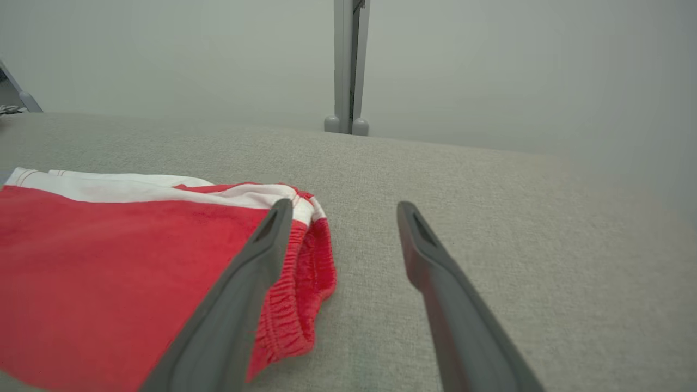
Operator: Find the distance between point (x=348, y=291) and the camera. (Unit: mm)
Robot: 187mm.
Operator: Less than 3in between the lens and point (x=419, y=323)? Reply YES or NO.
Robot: NO.
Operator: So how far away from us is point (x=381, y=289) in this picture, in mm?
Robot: 188mm.
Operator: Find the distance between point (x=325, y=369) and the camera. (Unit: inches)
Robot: 6.0in.
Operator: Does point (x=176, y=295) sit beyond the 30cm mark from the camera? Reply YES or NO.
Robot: NO.
